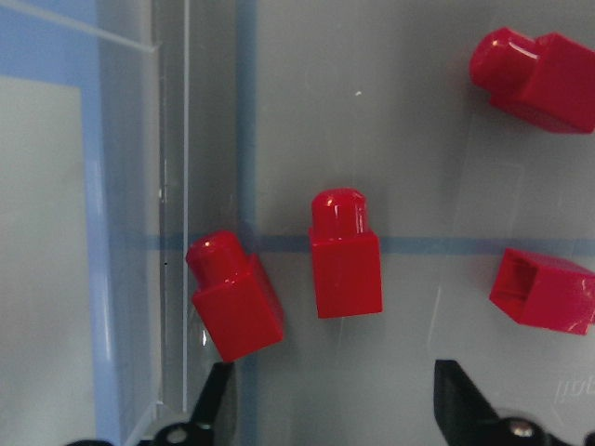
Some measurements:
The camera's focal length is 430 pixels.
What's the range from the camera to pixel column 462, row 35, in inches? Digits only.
8.3
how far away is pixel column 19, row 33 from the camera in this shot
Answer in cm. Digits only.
20.2
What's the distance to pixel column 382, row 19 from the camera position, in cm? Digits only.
20.7
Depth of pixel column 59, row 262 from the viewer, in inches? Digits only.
8.9
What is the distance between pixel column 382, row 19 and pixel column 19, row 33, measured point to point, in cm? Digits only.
17.2
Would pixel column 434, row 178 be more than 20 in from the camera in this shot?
no
